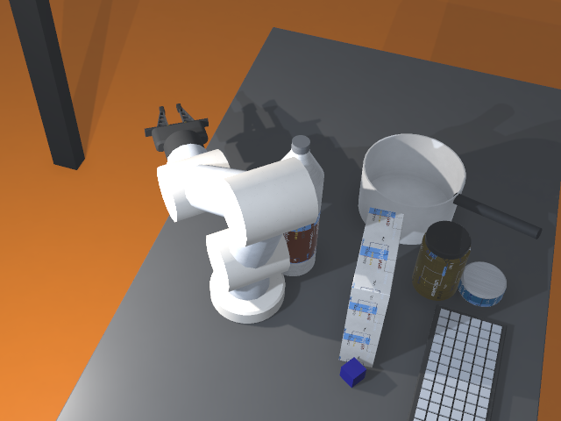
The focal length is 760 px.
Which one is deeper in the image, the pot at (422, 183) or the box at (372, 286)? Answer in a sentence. Comparing the pot at (422, 183) and the box at (372, 286), the more distant object is the pot.
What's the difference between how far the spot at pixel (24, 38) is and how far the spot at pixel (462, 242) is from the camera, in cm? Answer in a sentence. Behind the spot at pixel (462, 242), at a greater camera distance, sits the spot at pixel (24, 38), by 77 cm.
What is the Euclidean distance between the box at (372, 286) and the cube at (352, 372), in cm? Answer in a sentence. Measured point to point, the box at (372, 286) and the cube at (352, 372) are 19 cm apart.
